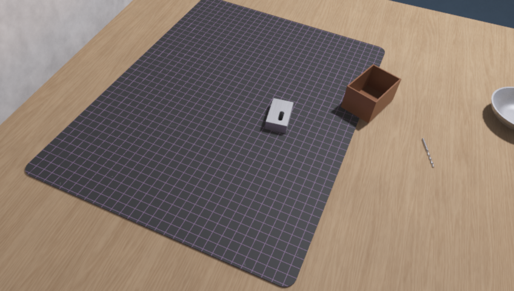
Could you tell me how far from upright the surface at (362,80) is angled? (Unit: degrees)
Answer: 0°
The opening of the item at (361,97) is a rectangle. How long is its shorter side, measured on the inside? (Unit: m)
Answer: 0.057m
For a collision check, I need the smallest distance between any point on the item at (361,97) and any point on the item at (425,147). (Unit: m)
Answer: 0.090m
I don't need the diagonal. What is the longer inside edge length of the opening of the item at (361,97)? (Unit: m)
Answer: 0.087m
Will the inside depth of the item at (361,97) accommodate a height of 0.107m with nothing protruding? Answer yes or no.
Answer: No
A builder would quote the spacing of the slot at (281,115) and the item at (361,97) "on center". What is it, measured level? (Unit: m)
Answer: 0.183m
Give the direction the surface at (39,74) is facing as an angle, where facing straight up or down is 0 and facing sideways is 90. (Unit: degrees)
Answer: 90°
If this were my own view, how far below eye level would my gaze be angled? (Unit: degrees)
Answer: 48°
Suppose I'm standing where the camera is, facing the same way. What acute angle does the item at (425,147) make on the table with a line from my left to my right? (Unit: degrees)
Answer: 88°
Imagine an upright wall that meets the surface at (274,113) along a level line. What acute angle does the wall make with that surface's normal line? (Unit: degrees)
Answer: 0°
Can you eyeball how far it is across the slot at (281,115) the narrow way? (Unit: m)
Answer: 0.008m
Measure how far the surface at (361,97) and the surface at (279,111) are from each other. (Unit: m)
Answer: 0.149m
